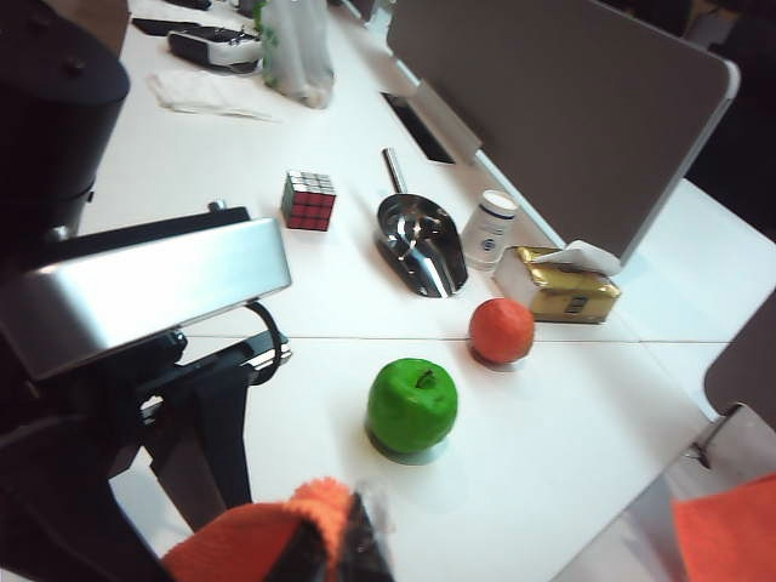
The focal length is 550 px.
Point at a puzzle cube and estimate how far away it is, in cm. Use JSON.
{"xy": [308, 193], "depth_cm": 71.6}
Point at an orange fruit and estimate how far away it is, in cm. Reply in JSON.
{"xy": [502, 321], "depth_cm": 59.7}
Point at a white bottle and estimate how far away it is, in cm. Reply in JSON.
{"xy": [483, 239], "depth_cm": 78.4}
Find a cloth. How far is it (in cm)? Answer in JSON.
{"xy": [238, 546], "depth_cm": 10.4}
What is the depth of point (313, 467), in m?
0.456
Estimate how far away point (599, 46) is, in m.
0.851
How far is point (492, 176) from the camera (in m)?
1.121
